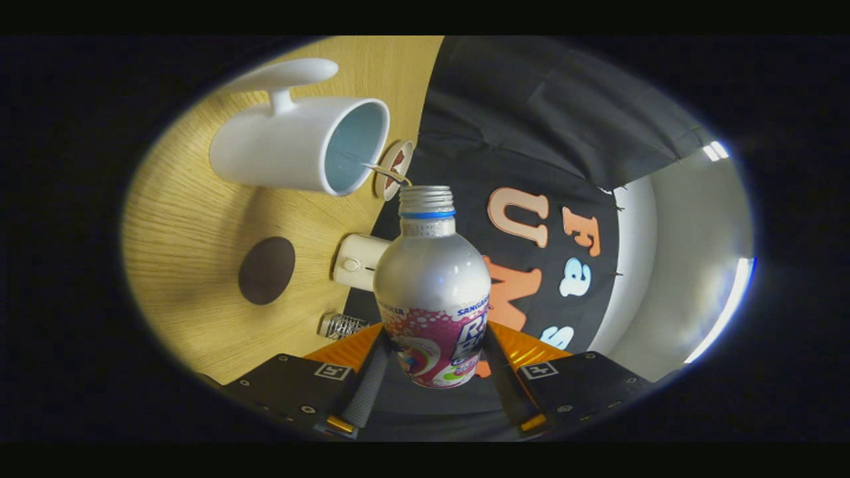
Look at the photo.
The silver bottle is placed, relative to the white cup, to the right in this shot.
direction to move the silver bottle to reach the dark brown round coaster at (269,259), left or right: left
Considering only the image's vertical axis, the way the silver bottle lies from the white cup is down.
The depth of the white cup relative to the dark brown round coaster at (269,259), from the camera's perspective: closer.
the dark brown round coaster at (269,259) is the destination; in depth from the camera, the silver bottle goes farther
